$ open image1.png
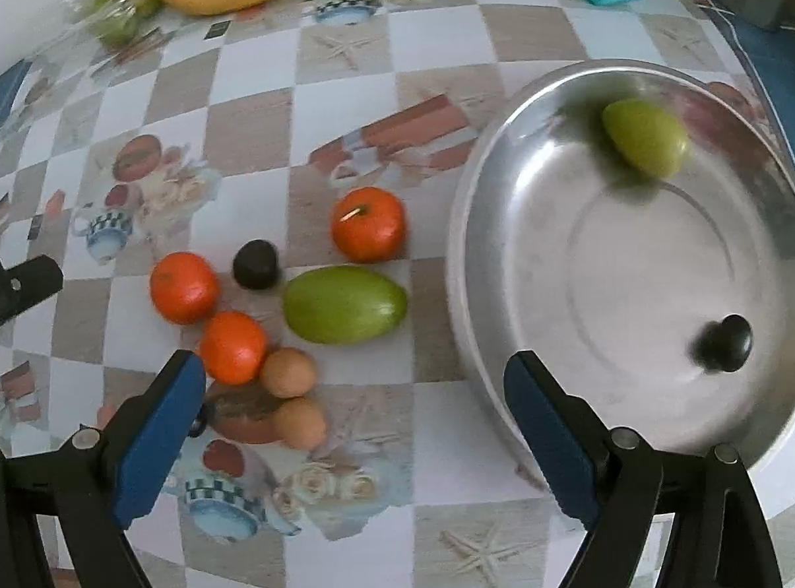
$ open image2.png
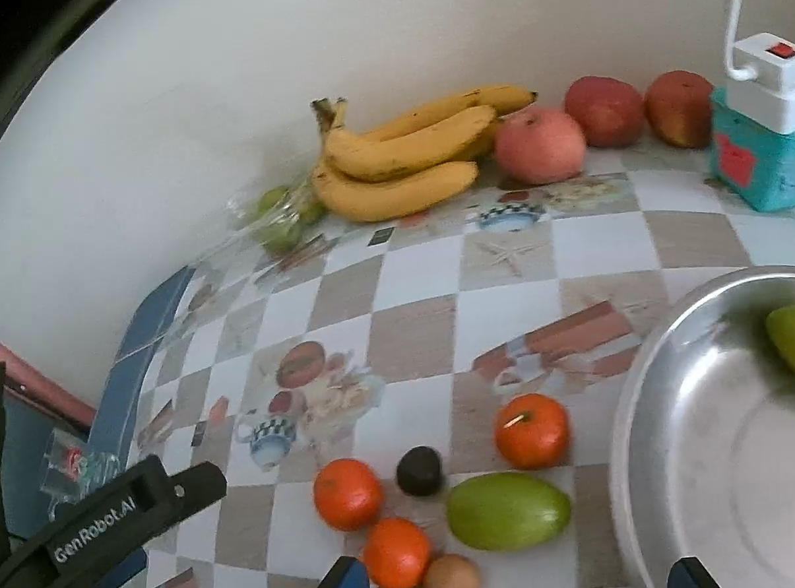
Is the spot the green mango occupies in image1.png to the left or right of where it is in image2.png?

Left

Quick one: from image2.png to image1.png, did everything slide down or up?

Up

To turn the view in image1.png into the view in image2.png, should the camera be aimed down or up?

Up

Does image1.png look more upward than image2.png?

No

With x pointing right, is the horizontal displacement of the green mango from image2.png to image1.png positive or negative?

Negative

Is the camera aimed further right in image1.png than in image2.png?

Yes

